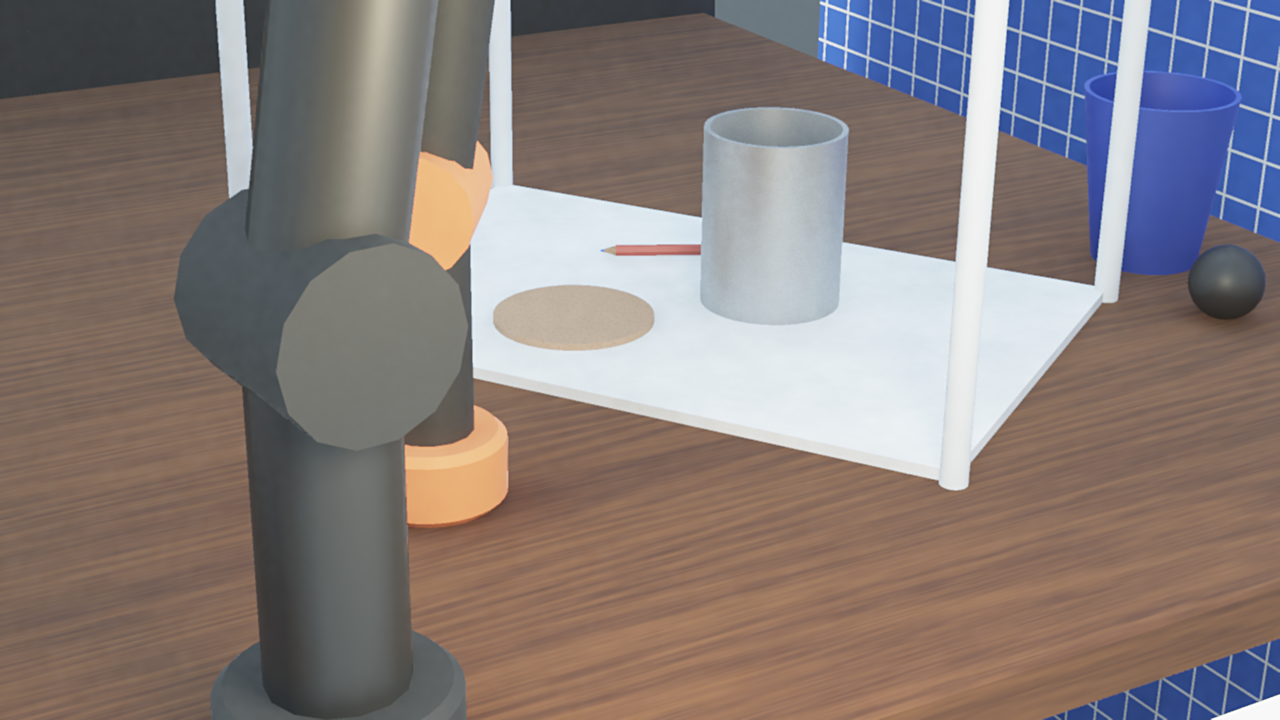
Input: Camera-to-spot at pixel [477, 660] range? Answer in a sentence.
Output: Measured from the camera, the spot at pixel [477, 660] is 81.3 centimetres away.
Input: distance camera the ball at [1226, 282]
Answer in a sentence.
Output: From the lens, the ball at [1226, 282] is about 113.8 centimetres away.
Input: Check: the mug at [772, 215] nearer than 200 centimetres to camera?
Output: yes
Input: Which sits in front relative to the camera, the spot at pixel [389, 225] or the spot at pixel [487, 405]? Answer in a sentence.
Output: From the camera's viewpoint, the closer of the spot at pixel [389, 225] and the spot at pixel [487, 405] is the spot at pixel [389, 225].
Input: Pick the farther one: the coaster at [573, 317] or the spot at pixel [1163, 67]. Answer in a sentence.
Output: Measured from the camera, the farther of the coaster at [573, 317] and the spot at pixel [1163, 67] is the spot at pixel [1163, 67].
